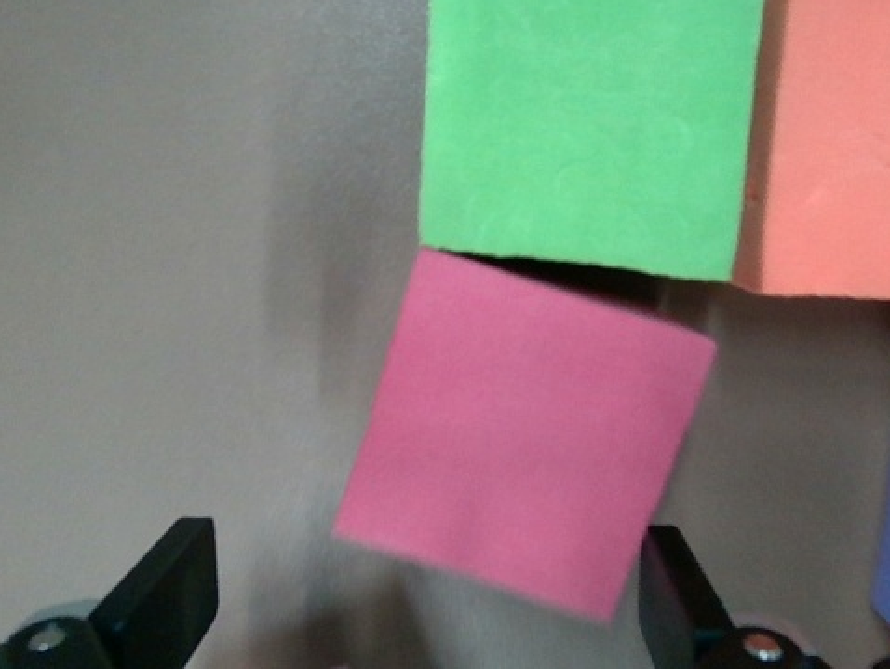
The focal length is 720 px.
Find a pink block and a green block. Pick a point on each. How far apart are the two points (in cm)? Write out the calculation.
Pink block: at (533, 407), depth ≈ 13.6 cm
Green block: at (591, 58), depth ≈ 12.7 cm
Difference in the image plane ≈ 6.4 cm
Depth difference = 13.6 − 12.7 = 0.9 cm
Distance = √(difference in the image plane² + depth difference²) = √(6.4² + 0.9²) = 6.5 cm
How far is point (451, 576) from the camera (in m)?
0.202
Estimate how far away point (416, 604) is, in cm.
20.4
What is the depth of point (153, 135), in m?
0.195
